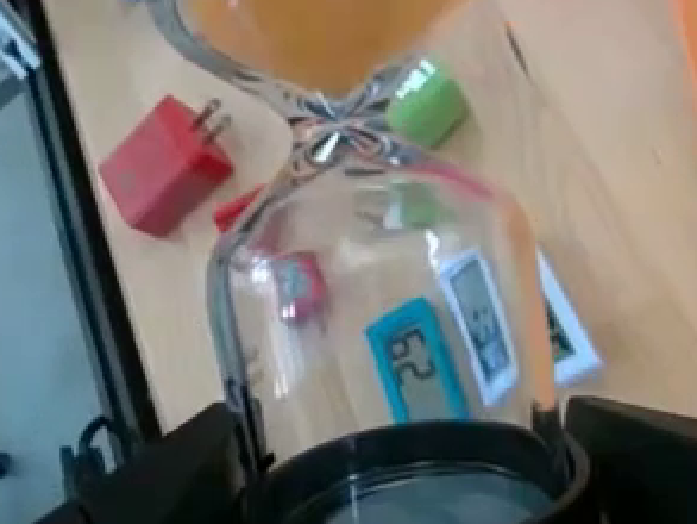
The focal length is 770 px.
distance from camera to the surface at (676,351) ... 11 in.
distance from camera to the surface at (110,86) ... 18 in.
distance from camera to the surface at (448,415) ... 3 in.
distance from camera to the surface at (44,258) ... 17 in.
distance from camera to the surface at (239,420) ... 4 in.
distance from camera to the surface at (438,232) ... 3 in.
